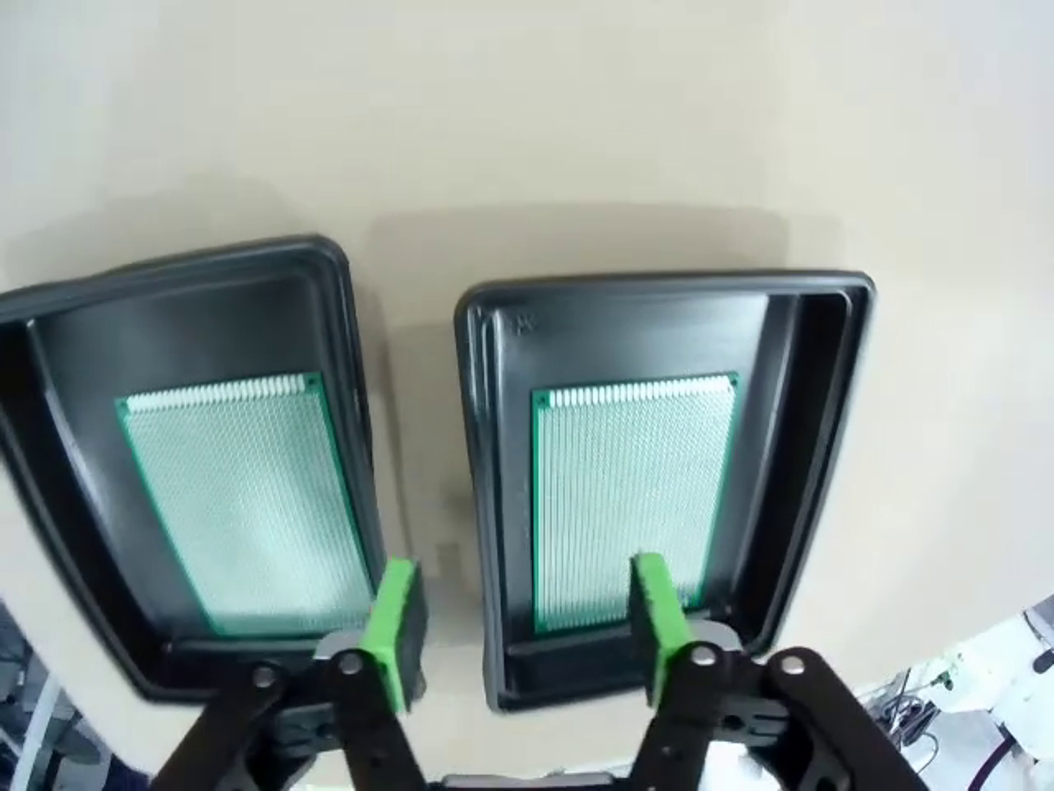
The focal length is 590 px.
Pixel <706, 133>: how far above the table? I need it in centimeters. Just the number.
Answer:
0.0
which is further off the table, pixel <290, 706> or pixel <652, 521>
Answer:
pixel <290, 706>
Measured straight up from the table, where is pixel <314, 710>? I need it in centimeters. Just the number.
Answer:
11.7
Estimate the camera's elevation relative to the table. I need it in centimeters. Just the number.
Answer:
17.9
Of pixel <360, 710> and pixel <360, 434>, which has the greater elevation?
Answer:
pixel <360, 710>
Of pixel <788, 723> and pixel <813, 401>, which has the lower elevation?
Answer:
pixel <813, 401>
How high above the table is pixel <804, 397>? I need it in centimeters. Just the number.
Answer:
1.6
